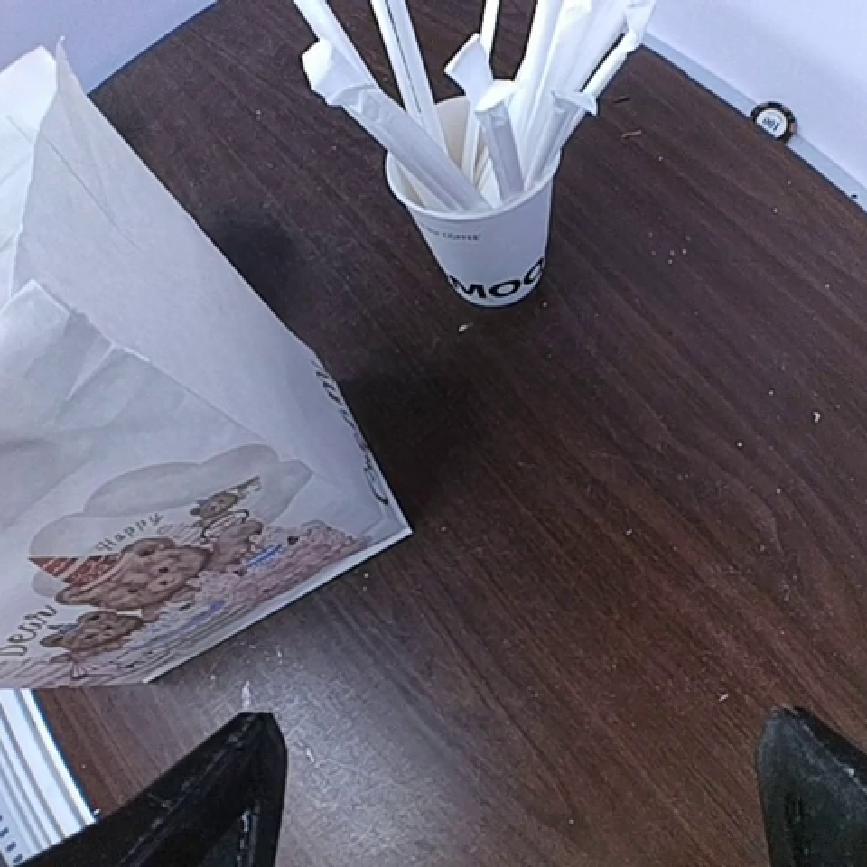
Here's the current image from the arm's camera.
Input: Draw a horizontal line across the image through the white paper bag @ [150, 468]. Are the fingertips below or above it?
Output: Below.
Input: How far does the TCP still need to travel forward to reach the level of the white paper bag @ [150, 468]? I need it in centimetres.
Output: About 7 centimetres.
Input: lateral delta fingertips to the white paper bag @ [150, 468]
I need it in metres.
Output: Left by 0.10 metres.
